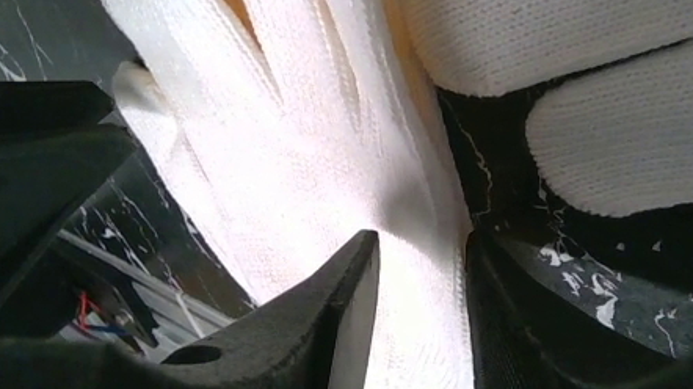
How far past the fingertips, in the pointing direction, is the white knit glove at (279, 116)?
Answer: 2.5 cm
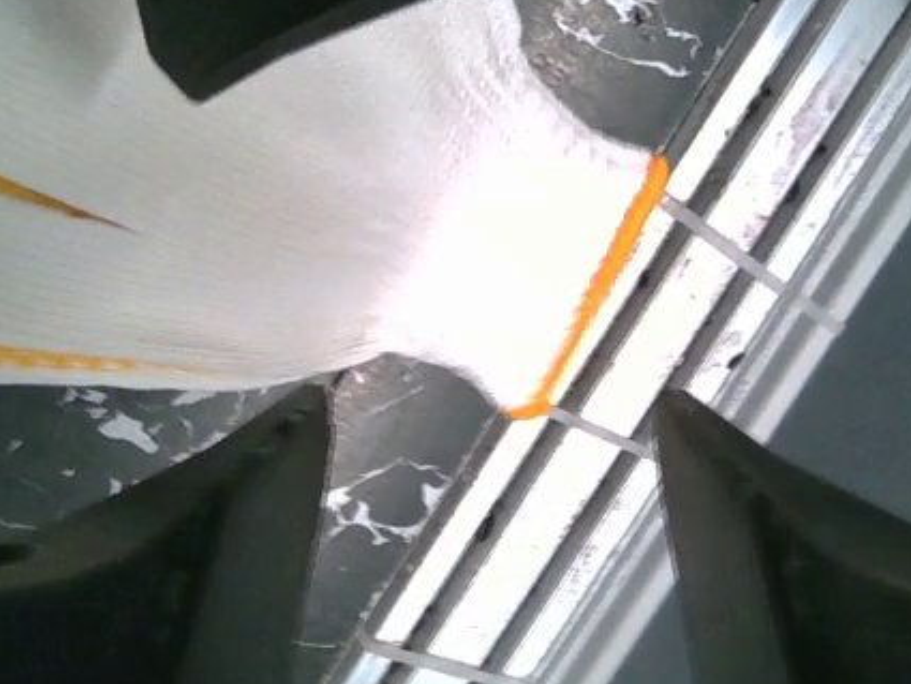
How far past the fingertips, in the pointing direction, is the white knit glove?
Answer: 4.9 cm
